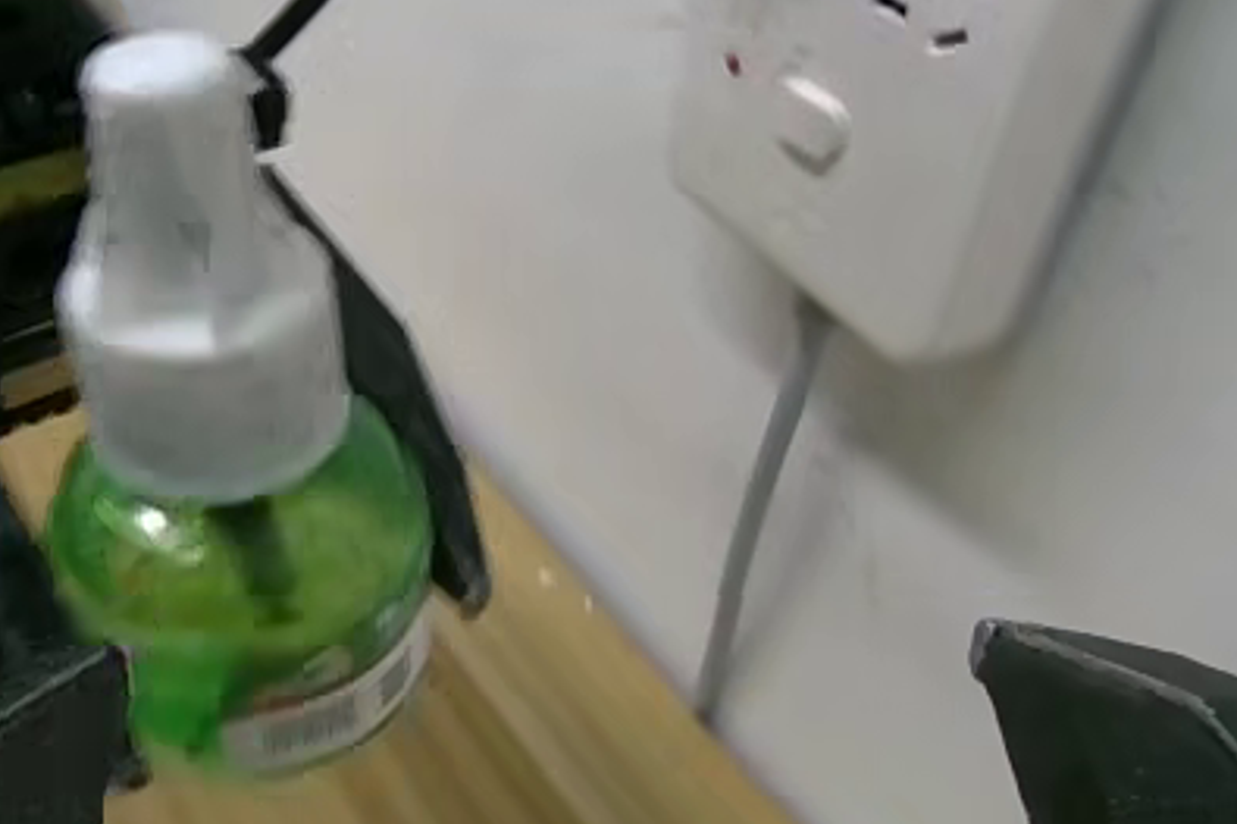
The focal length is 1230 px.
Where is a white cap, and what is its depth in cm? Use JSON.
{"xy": [192, 292], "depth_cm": 10.7}
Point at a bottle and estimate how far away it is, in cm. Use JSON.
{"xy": [242, 531], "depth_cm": 12.3}
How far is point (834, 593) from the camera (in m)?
0.324
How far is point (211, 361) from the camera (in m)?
0.109
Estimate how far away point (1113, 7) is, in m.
0.175
